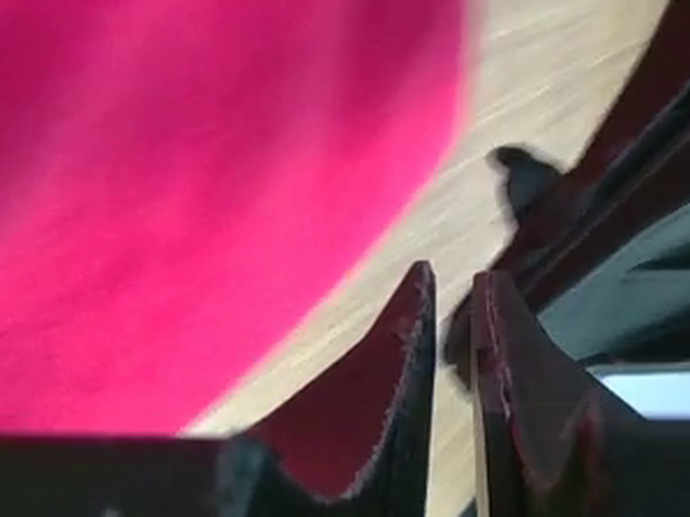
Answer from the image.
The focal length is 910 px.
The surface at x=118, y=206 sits 7.8 in from the camera.
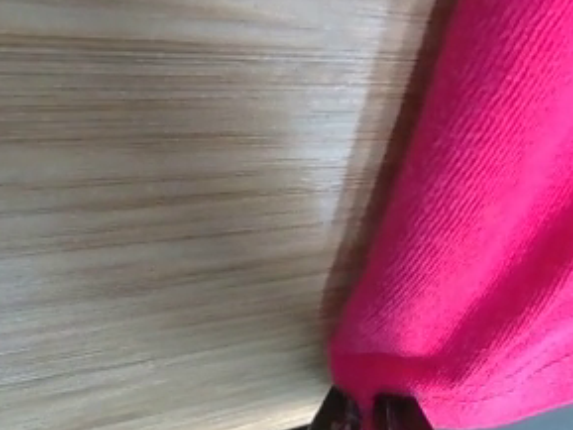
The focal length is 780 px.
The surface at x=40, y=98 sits 2.5 in from the camera.
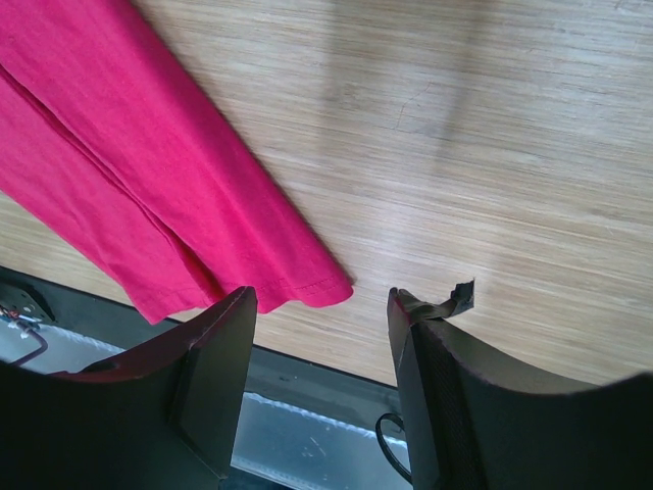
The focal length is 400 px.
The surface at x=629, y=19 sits 4.7 in from the camera.
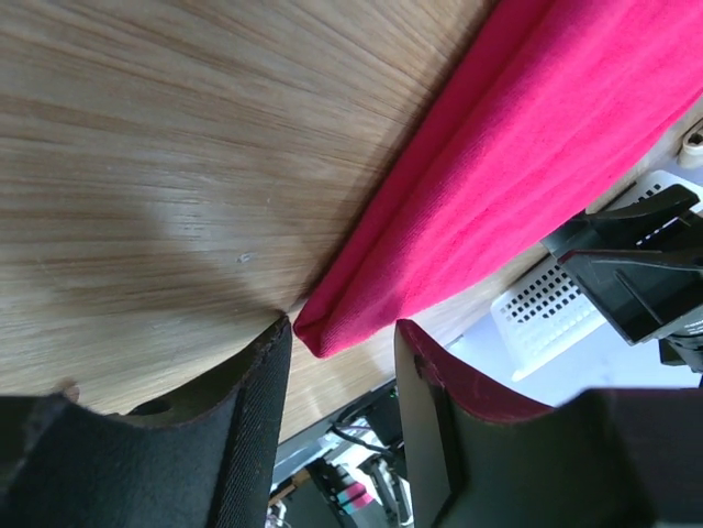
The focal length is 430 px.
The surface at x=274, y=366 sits 4.3 in from the camera.
